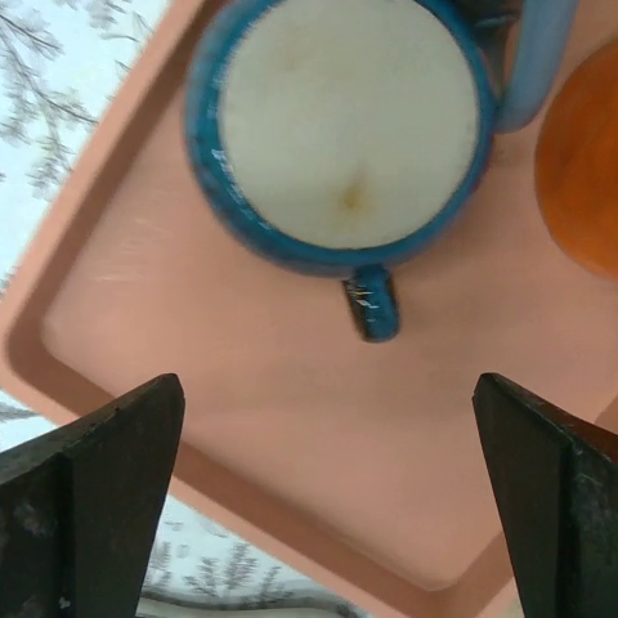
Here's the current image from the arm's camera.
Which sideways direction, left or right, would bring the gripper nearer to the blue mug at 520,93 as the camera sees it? Right
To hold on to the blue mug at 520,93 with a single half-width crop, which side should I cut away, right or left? Left
